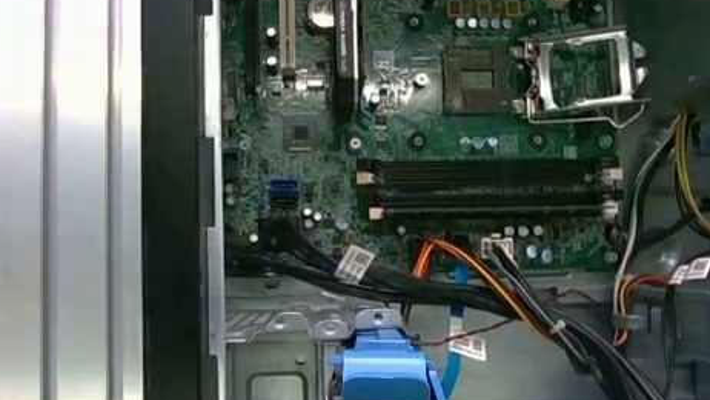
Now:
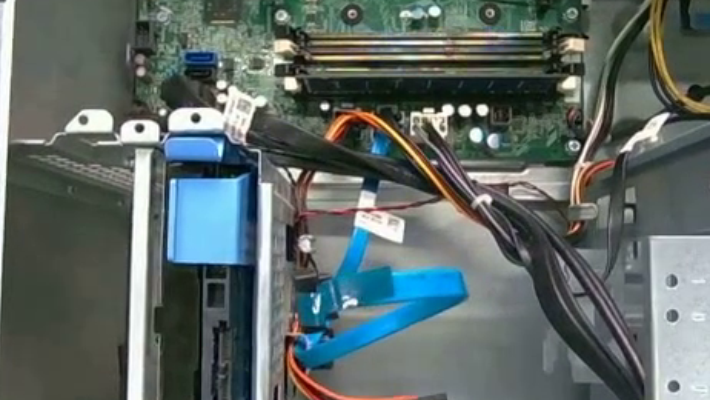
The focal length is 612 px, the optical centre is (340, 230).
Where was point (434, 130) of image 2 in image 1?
[504, 255]
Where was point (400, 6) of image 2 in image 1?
[460, 134]
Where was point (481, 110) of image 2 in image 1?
[537, 230]
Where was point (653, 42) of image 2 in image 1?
[680, 172]
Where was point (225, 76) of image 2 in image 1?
[305, 199]
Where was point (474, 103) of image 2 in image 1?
[530, 224]
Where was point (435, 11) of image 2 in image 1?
[492, 140]
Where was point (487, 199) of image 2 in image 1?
[562, 324]
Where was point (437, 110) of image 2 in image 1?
[502, 233]
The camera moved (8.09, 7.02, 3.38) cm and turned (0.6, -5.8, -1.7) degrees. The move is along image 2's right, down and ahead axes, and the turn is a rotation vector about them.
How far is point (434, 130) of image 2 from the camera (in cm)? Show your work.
Match in image 1: (504, 255)
Lens distortion: small
Corrected for the turn = (504, 255) rotated by (-0.6, 5.8, 1.7) degrees = (572, 268)
Shift in x = 572 − 434 = 138 px
Pixels from centre = 572 − 340 = 232 px
Depth = (focal length × move right − pixels from centre × move ahead) / shift = (612 × 8.09 − 232 × 3.38) / 138 = (4951.08 − 784.16) / 138 = 4166.92 / 138 = 30.2 cm
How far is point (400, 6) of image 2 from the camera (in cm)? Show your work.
Match in image 1: (460, 134)
Lens distortion: small
Corrected for the turn = (460, 134) rotated by (-0.6, 5.8, 1.7) degrees = (528, 143)
Shift in y = 143 − 6 = 137 px
Pixels from centre = 143 − 230 = -87 px
Depth = (focal length × move down − pixels from centre × move ahead) / shift = (612 × 7.02 − (-87) × 3.38) / 137 = (4296.24 − (-294.06)) / 137 = 4590.3 / 137 = 33.5 cm
